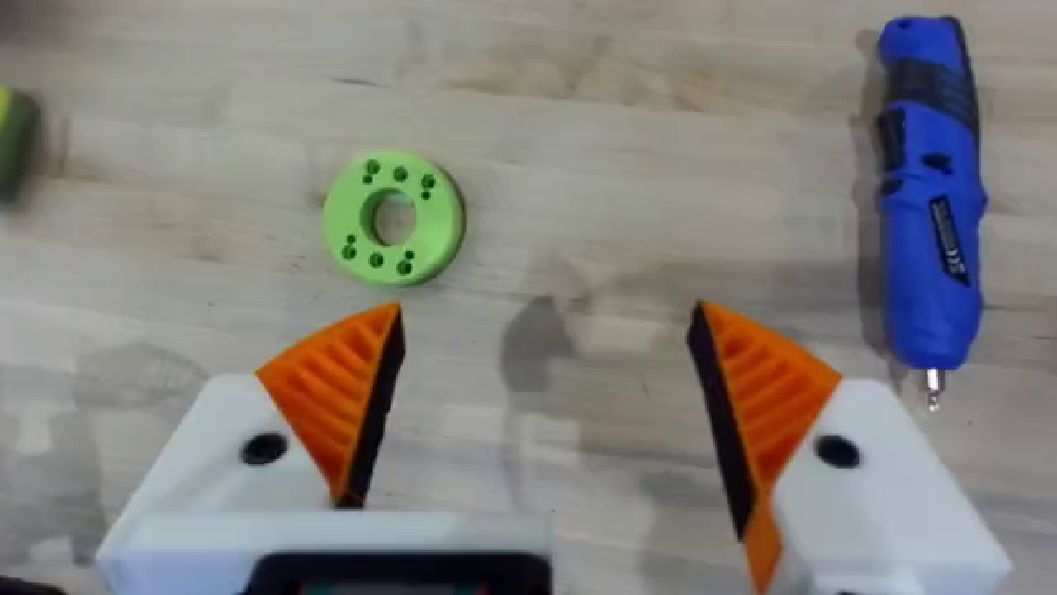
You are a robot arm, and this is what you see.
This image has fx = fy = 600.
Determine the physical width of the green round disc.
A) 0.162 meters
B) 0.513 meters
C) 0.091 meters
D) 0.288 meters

C

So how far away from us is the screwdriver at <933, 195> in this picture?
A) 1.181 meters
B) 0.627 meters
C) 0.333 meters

C

